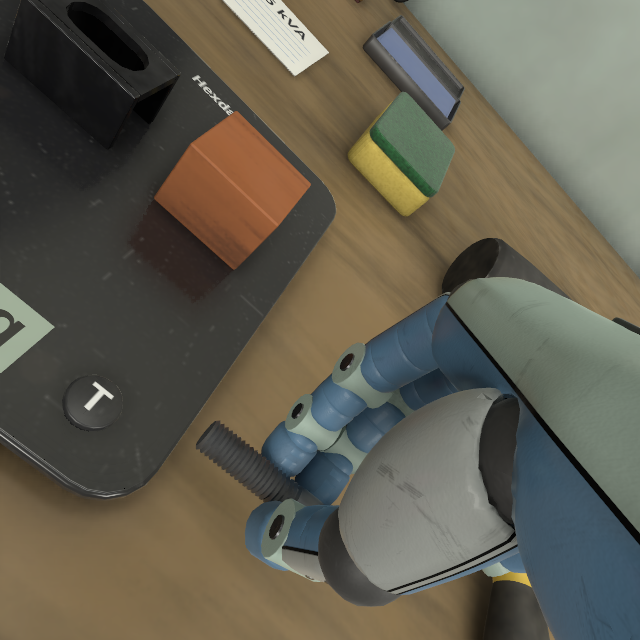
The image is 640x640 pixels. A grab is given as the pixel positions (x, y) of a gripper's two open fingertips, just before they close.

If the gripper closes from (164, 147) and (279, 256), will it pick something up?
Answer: Yes

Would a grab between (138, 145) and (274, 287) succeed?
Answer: Yes

